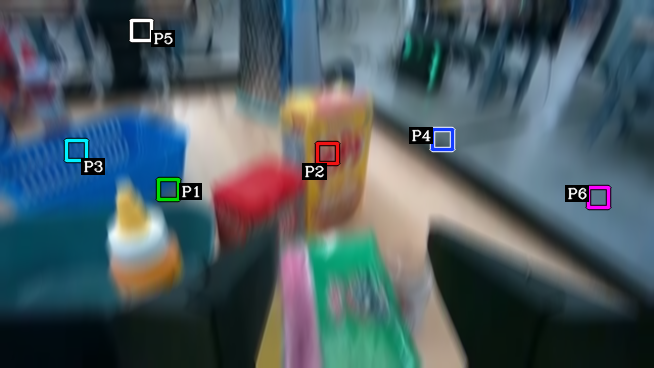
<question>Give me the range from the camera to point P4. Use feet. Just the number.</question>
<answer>8.2</answer>
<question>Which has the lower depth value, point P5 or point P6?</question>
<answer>point P5</answer>
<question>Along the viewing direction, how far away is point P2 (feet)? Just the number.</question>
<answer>0.9</answer>
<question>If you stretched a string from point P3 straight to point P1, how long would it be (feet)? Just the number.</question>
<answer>0.4</answer>
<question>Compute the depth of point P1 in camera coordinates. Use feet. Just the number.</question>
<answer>1.2</answer>
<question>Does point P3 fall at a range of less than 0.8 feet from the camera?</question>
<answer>no</answer>
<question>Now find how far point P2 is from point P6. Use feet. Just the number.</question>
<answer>7.5</answer>
